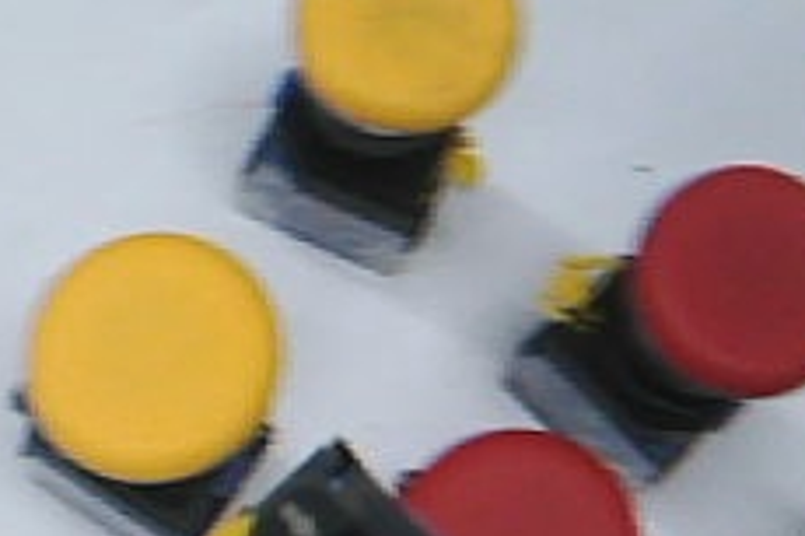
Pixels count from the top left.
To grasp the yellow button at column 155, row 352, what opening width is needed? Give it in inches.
1.4 inches

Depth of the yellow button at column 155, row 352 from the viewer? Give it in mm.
253 millimeters

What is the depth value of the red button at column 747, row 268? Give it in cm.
26.8 centimeters

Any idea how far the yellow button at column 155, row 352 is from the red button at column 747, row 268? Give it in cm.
9.3 centimeters

